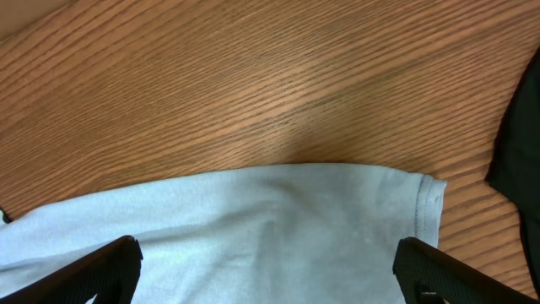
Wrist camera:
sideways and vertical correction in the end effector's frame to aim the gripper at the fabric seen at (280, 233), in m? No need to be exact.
0.01 m to the right, 0.08 m down
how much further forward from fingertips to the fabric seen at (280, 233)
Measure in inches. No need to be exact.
around 4 in
